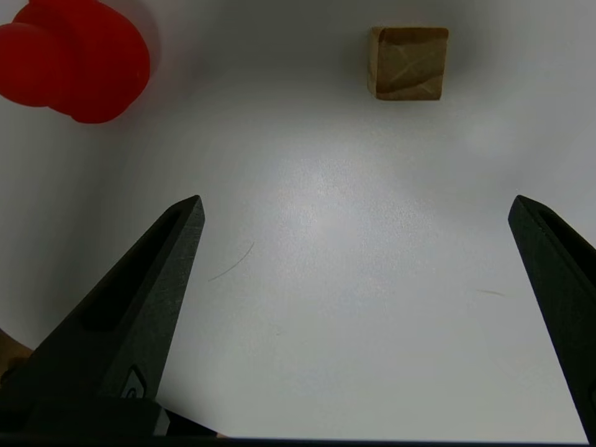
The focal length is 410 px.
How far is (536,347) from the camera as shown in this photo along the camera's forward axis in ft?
0.803

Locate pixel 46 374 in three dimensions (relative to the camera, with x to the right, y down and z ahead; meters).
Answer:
(-0.043, 0.026, 0.071)

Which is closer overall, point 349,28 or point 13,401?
point 13,401

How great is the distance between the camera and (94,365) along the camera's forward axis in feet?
0.235

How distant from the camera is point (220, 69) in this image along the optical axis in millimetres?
172

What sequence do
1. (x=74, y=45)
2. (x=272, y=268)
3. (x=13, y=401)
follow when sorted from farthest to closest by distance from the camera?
(x=272, y=268) → (x=74, y=45) → (x=13, y=401)

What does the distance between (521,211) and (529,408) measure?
8.63 inches

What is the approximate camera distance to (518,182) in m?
0.196

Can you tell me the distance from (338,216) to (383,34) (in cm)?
8.8

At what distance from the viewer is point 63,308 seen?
0.223m

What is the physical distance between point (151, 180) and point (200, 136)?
3.2cm

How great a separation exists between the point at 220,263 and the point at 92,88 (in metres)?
0.099

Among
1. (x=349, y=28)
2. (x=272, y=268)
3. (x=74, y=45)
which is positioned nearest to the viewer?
(x=74, y=45)

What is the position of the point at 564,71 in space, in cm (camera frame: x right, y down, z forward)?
(11.9, -6.8, 17.4)

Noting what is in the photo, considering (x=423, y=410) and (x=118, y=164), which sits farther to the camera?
(x=423, y=410)

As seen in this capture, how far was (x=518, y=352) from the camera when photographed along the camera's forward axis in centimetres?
24.6

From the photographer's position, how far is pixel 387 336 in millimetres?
237

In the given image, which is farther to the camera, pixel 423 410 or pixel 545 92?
pixel 423 410

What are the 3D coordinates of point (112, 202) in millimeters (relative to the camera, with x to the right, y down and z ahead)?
(-88, -10, 197)

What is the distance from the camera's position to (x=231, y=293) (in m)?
0.221

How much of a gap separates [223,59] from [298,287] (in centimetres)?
11.9

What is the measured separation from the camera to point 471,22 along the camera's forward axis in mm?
165
